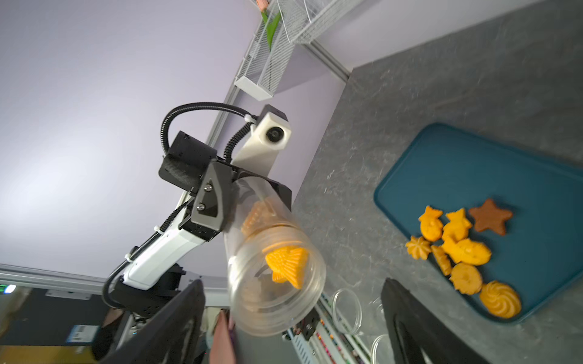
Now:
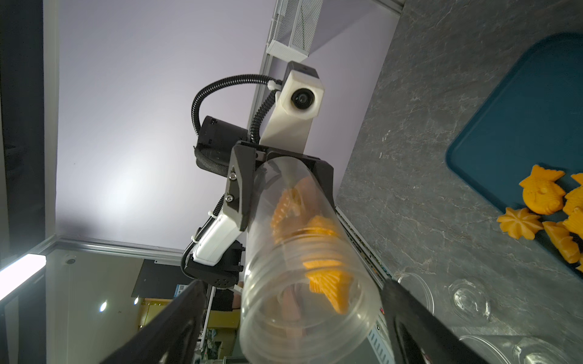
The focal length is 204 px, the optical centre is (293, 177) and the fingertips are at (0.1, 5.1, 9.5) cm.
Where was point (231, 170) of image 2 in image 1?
[207, 182]
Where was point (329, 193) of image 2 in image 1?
[289, 208]
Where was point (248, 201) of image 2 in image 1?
[227, 207]
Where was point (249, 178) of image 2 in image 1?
[227, 190]
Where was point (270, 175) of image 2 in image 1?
[243, 189]
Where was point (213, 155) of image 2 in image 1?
[180, 168]
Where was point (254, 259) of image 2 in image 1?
[238, 246]
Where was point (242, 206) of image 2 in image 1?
[223, 210]
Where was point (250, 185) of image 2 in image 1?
[228, 195]
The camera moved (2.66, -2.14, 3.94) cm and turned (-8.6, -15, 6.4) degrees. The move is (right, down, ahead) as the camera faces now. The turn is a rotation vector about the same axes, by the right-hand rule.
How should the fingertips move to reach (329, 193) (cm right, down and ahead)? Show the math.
Same point in image 1: (289, 208)
Lens distortion: small, but non-square pixels can throw off triangulation
Estimated depth ≈ 19.5 cm
Right of the camera = (x - centre x) · depth / focal length = (329 - 293) · 19.5 / 204 = 3.4 cm
Down from the camera = (y - centre y) · depth / focal length = (193 - 177) · 19.5 / 204 = 1.5 cm
Offset = (right, down, depth) - fingertips = (3.4, 1.5, 19.5) - (0.1, 5.1, 9.5) = (3.3, -3.6, 10.0) cm
Would closing now pinch that exact spot? no
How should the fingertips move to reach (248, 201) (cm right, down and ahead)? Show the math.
Same point in image 1: (227, 207)
Lens distortion: small
Without the rotation = (227, 207) rotated by (8.6, 15, -6.4) degrees = (285, 179)
Parallax in x = 285 - 248 = 37 px
Pixels from centre = 285 - 293 = -8 px
Depth = (focal length · move right - pixels from centre · move ahead) / parallax = (204 · 2.66 - (-8) · 3.94) / 37 = (542.64 - (-31.52)) / 37 = 574.16 / 37 = 15.5 cm
Right of the camera = (x - centre x) · depth / focal length = (248 - 293) · 15.5 / 204 = -3.4 cm
Down from the camera = (y - centre y) · depth / focal length = (201 - 177) · 15.5 / 204 = 1.8 cm
Offset = (right, down, depth) - fingertips = (-3.4, 1.8, 15.5) - (0.1, 5.1, 9.5) = (-3.5, -3.3, 6.0) cm
Would closing now pinch that exact spot? no
